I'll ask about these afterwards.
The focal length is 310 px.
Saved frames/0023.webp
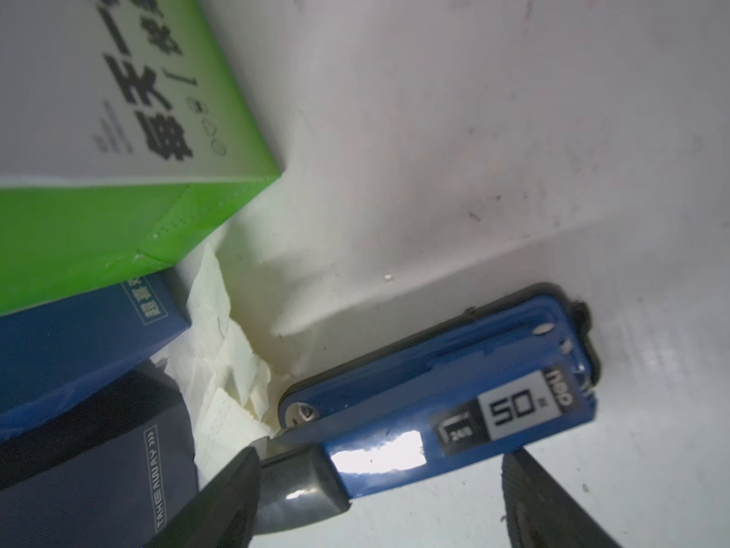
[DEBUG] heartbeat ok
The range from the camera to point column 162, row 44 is 10.3 cm.
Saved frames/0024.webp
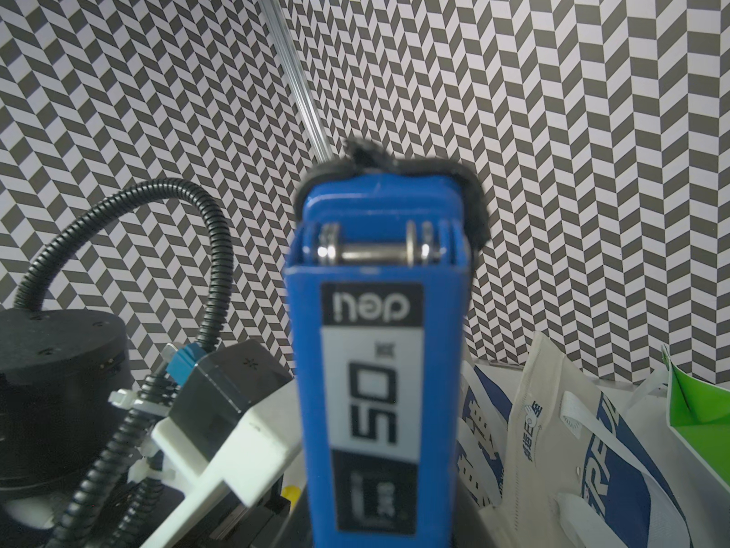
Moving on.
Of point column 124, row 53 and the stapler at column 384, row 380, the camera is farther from point column 124, row 53.
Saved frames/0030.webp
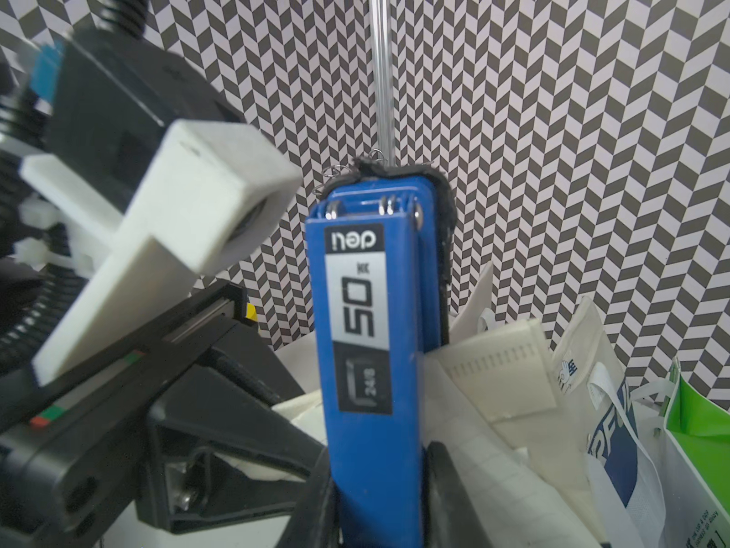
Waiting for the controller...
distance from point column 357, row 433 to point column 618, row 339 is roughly 59.9 cm
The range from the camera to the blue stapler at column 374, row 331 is 6.3 cm.
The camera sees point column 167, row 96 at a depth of 6.4 cm.
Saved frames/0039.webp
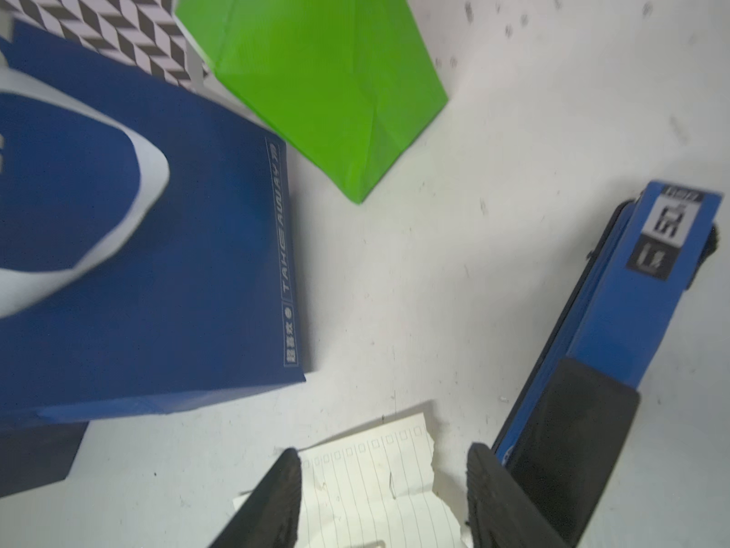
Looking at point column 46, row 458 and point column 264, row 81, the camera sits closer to point column 264, row 81.
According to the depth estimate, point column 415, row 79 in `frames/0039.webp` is 20.4 cm from the camera.
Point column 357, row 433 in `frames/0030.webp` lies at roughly 6.8 cm from the camera.
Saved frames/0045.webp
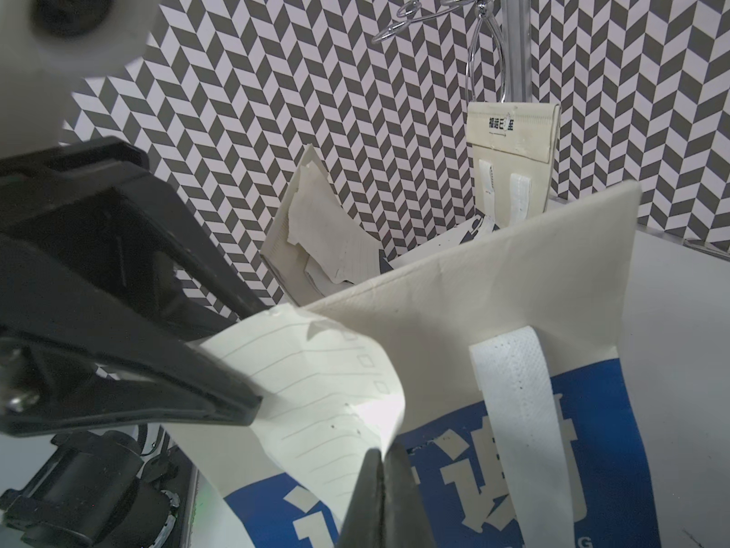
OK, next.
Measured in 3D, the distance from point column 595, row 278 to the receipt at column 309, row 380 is 10.6 cm.
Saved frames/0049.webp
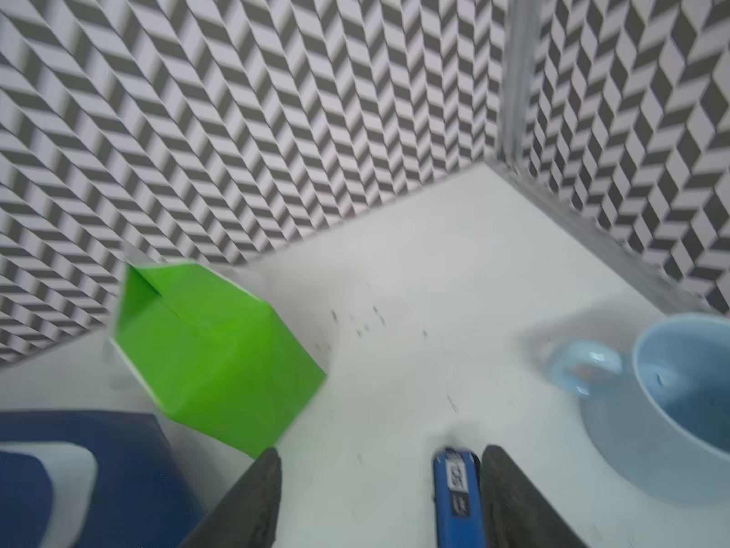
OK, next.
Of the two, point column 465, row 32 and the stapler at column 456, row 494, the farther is point column 465, row 32.
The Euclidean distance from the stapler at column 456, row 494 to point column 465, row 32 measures 48.3 cm.
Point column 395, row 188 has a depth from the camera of 51.4 cm.
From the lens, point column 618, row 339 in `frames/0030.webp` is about 50.3 cm away.
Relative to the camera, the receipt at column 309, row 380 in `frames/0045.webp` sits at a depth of 9.9 cm.
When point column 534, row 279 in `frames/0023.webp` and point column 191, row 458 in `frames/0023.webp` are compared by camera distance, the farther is point column 191, row 458 in `frames/0023.webp`.
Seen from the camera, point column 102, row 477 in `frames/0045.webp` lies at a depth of 27.9 cm.
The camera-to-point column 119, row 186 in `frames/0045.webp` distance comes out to 10.8 cm.
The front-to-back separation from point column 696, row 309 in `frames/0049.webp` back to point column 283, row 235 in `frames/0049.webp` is 17.7 cm.
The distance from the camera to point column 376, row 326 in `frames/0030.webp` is 6.3 cm.
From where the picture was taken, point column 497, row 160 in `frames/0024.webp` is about 51.6 cm away.
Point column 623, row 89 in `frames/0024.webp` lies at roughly 38.9 cm from the camera.
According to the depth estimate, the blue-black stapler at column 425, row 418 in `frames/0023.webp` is 9.1 cm from the camera.
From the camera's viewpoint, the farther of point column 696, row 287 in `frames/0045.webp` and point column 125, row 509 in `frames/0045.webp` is point column 696, row 287 in `frames/0045.webp`.
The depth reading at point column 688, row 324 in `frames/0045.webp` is 34.9 cm.
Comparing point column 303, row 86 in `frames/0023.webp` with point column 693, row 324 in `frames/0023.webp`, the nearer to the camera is point column 693, row 324 in `frames/0023.webp`.
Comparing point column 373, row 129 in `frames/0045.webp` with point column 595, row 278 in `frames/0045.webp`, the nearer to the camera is point column 595, row 278 in `frames/0045.webp`.
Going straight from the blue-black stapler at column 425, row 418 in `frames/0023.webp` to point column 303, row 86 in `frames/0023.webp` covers 12.3 cm.
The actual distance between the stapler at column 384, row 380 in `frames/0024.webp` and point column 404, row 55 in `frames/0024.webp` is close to 61.6 cm.
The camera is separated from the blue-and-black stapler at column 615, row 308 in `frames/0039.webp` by 12.1 cm.
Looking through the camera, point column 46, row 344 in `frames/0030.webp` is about 9.4 cm away.
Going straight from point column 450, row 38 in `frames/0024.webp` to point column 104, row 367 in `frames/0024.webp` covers 56.9 cm.
